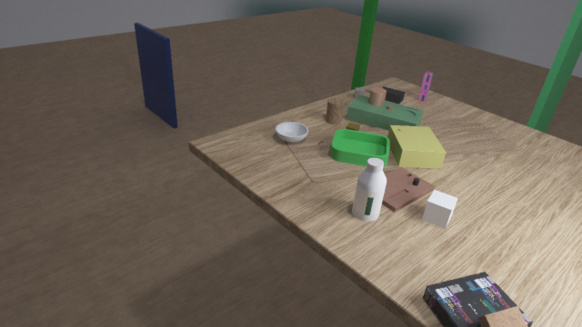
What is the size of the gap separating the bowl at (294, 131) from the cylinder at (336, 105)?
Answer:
11 cm
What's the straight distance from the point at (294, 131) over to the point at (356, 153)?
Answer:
20 cm
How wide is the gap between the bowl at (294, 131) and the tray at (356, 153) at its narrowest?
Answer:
7 cm
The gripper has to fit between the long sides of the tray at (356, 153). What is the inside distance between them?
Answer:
10 cm
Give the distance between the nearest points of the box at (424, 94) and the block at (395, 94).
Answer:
5 cm
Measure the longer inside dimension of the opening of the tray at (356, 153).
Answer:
12 cm
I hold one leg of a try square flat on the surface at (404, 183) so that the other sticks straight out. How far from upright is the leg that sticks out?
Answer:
0 degrees
